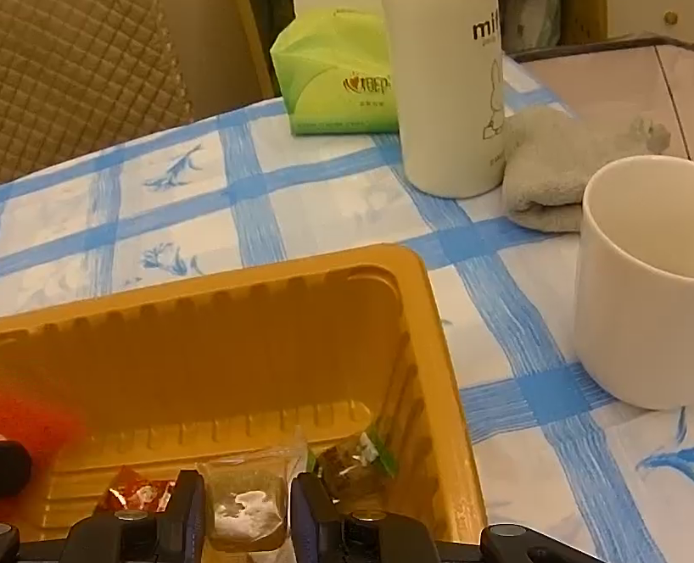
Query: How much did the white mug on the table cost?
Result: I can't tell the mug's price from a photo.
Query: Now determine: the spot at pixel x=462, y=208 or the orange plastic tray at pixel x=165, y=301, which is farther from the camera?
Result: Of the two, the spot at pixel x=462, y=208 and the orange plastic tray at pixel x=165, y=301, the farther is the spot at pixel x=462, y=208.
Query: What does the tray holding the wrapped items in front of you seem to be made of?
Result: Plastic
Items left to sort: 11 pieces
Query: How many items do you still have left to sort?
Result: 11 pieces
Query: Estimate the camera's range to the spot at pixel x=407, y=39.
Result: The camera sees the spot at pixel x=407, y=39 at a depth of 14 inches.
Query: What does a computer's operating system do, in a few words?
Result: Manages hardware and runs programs
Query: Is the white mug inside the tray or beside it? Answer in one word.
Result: Beside
